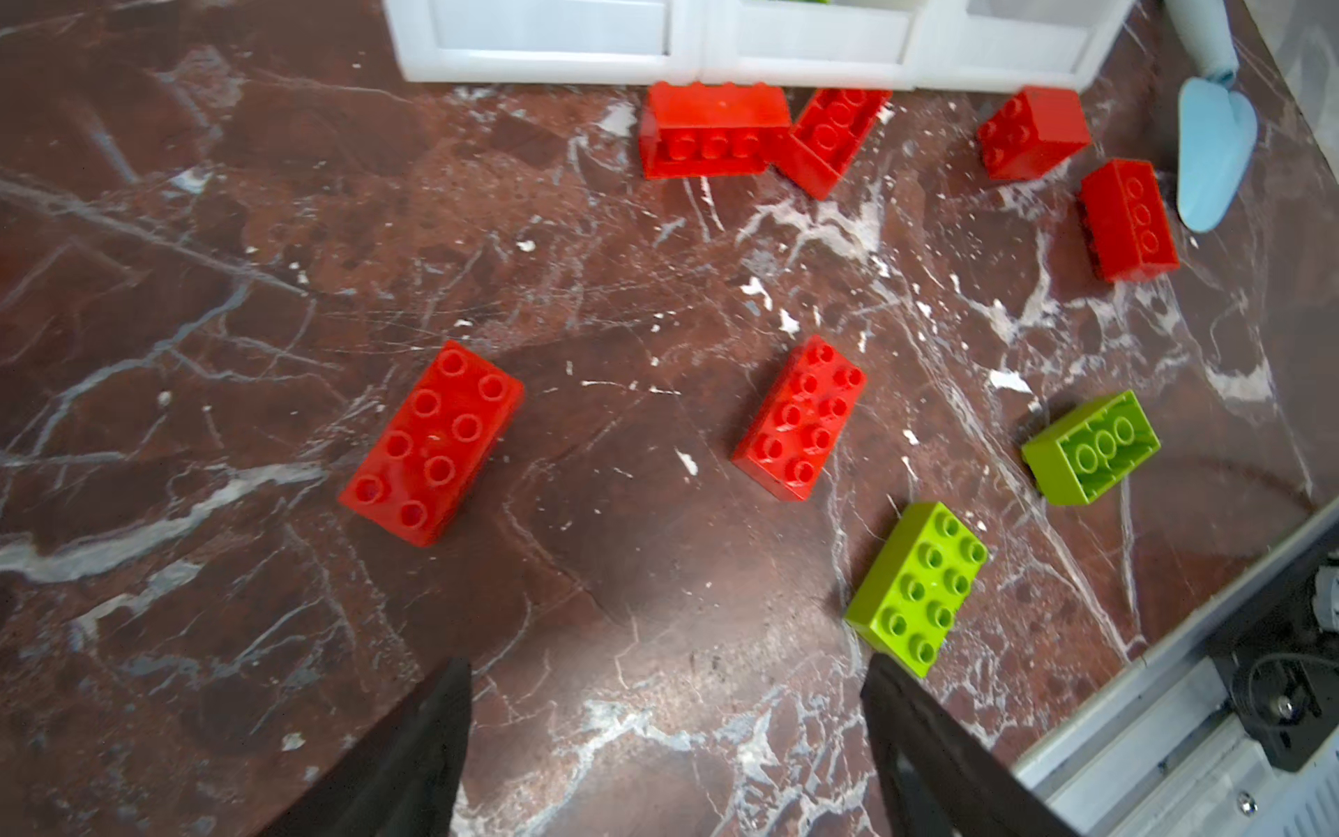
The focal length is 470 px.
(1) If this photo were rotated a full 360 degrees, would the lime green studded plastic brick at x=913, y=591 end up to the left or right of the red plastic lego brick at x=406, y=489?
Solution: right
(2) If the picture were rotated 270 degrees clockwise, would the lime green studded plastic brick at x=913, y=591 appear above or below the red plastic lego brick at x=406, y=489?
Solution: above
